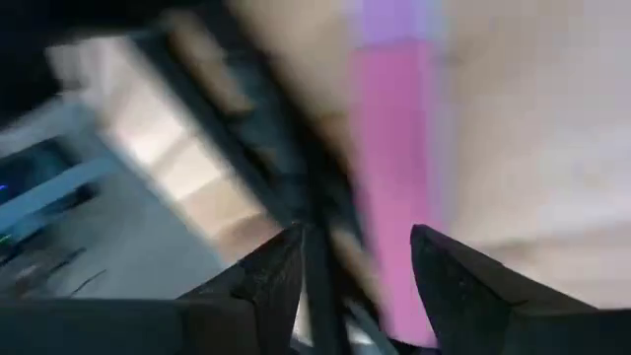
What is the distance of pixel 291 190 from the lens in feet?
0.749

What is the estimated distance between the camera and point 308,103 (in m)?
0.205

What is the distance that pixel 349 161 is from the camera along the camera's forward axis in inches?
8.54

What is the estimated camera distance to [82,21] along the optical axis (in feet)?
0.536

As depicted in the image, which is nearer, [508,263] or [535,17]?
[535,17]

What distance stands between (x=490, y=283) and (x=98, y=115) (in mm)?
337

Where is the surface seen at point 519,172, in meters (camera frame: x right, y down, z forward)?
(0.114, -0.005, 0.179)

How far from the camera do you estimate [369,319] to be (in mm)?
266

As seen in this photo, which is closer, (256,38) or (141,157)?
(256,38)

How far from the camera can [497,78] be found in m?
0.157

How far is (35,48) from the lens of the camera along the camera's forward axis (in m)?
0.151

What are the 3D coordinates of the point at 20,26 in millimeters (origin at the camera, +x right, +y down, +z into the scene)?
(-129, -67, 137)

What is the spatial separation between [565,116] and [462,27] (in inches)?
2.66

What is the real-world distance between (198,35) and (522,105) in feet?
0.632

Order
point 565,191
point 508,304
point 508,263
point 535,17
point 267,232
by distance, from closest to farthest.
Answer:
point 508,304
point 535,17
point 565,191
point 508,263
point 267,232

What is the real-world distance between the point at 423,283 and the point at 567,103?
134 mm

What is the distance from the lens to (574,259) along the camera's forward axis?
19.7cm

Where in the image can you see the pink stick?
(395, 197)
